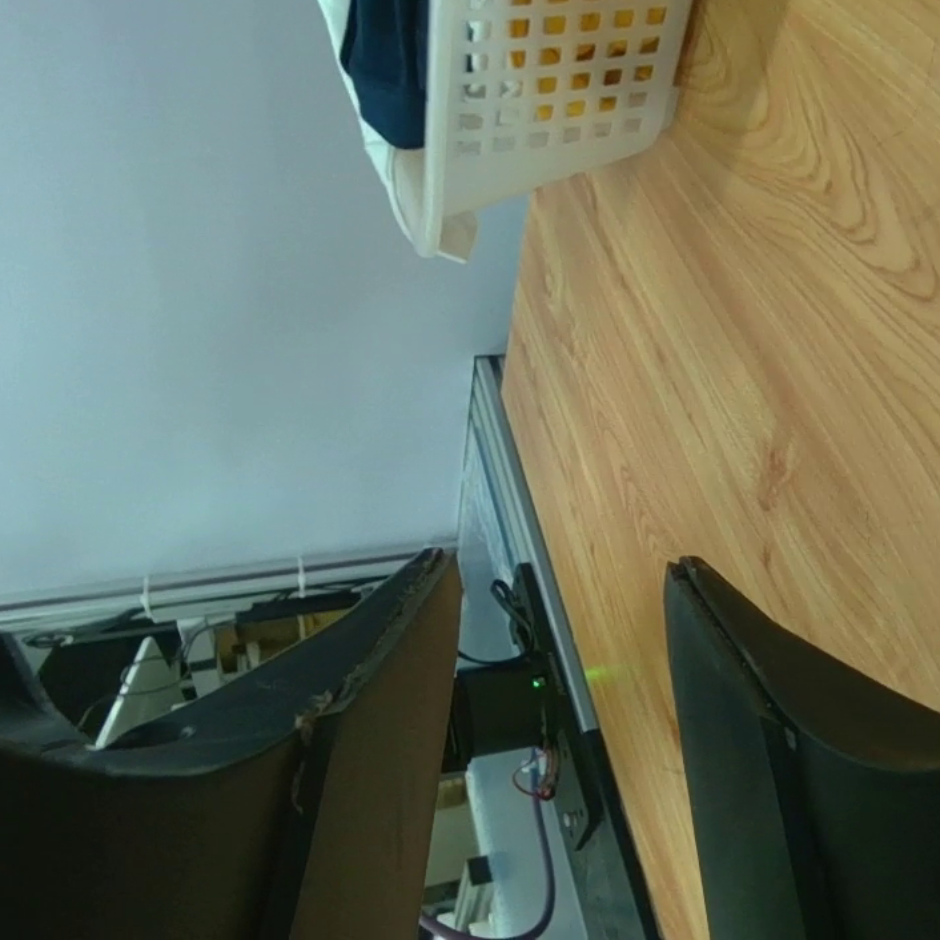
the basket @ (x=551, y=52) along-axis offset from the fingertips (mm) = 212
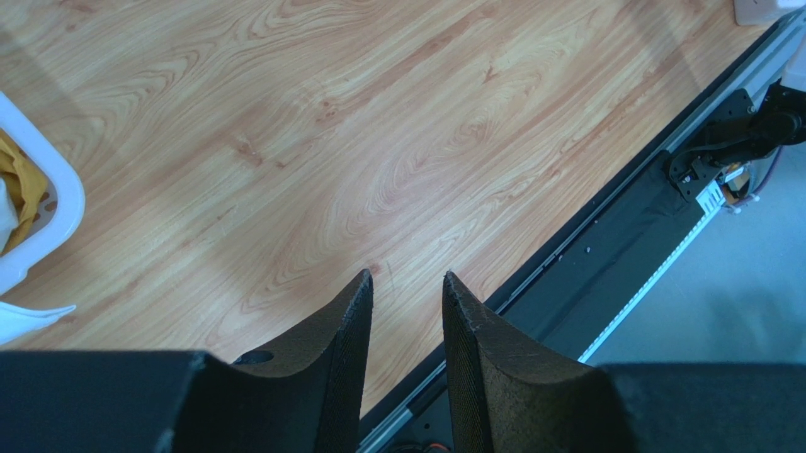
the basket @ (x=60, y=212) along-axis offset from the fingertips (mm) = 92
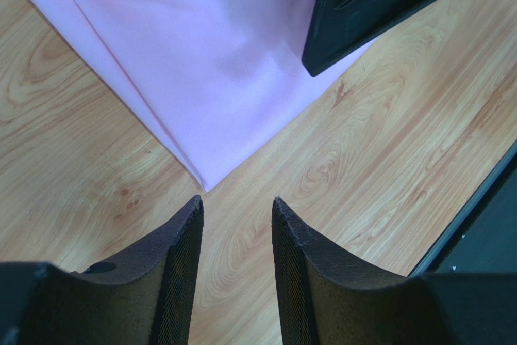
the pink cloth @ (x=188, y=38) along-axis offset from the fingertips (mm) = 136
